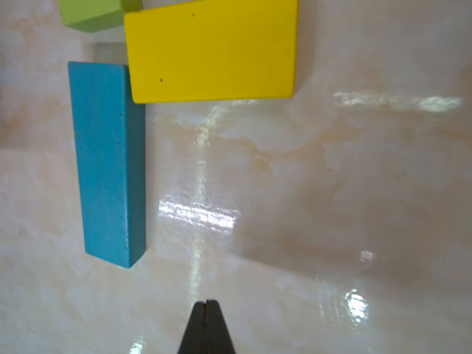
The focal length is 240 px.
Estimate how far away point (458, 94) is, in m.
0.076
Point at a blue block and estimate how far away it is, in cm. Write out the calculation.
Location: (109, 162)
Endpoints: (104, 63), (123, 267)
Apparent span = √((123 - 104)² + (267 - 63)²) = 205 px
Actual span ≈ 9.0 cm
Distance = focal length · actual span / apparent span = 240 · 9.0 / 205 = 10.5 cm
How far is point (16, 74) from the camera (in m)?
0.136
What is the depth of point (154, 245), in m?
0.135
